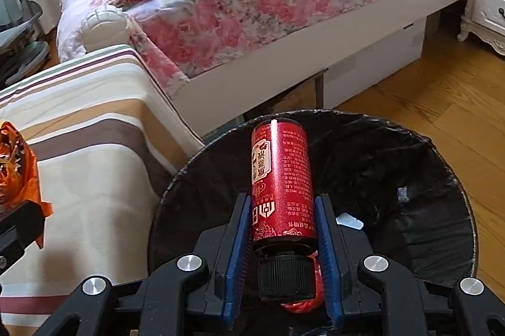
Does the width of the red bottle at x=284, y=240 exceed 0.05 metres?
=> no
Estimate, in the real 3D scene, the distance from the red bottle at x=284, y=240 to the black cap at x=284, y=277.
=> approx. 0.013 metres
